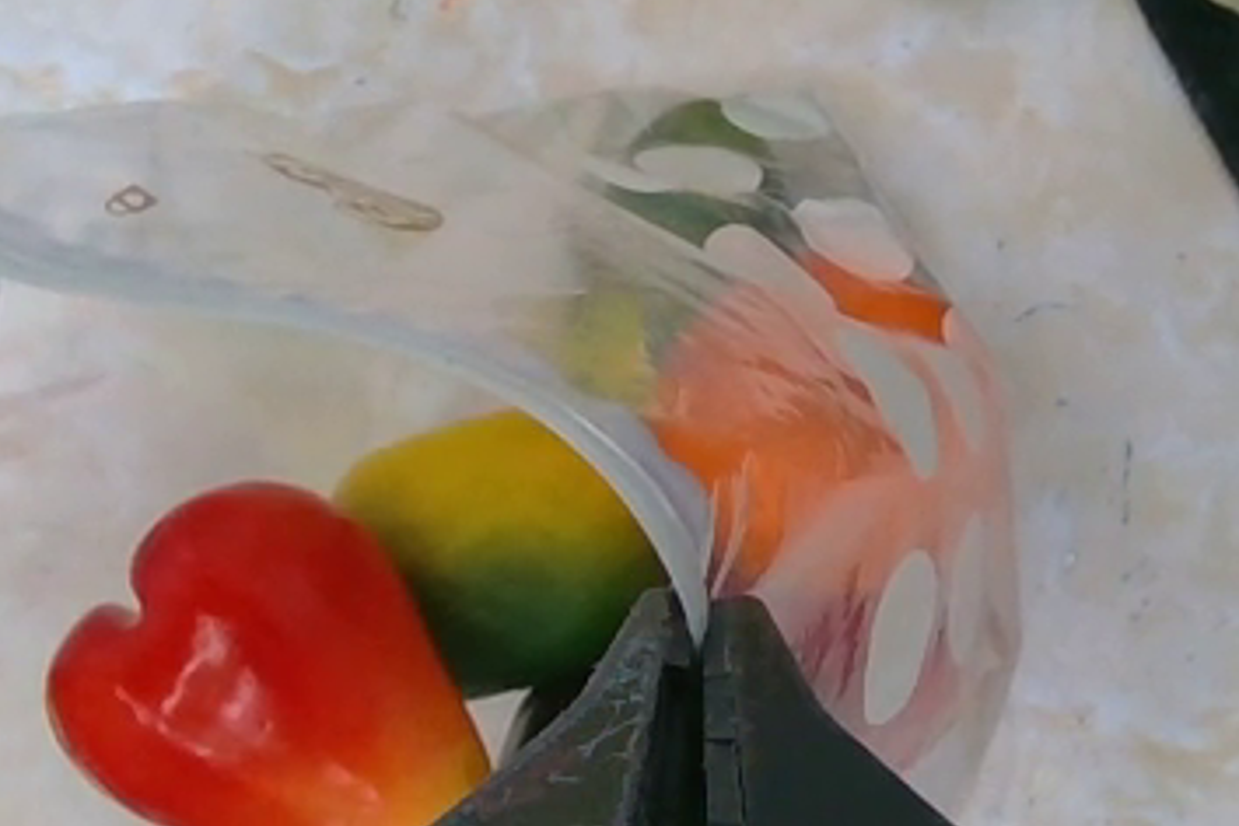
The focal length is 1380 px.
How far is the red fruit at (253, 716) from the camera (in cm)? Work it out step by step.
True span ≈ 5.6 cm
Opposite edges: (154, 816), (396, 574)
Apparent span = √((396 − 154)² + (816 − 574)²) = 342 px
Depth = focal length × true span ÷ apparent span = 1380 × 5.6 ÷ 342 = 22.6 cm
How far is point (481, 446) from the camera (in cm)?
27.7
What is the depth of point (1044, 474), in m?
0.397
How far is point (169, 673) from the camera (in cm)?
22.5
